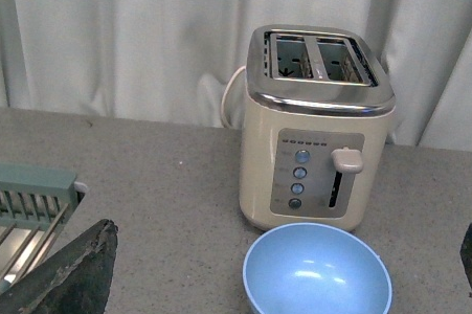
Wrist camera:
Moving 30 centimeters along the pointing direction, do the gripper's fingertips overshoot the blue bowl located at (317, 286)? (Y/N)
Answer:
Y
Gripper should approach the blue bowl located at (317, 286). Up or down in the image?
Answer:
Down
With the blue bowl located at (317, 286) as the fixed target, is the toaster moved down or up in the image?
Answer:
Down
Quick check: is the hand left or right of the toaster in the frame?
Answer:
Left
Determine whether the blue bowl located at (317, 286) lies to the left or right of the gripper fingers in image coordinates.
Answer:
Right
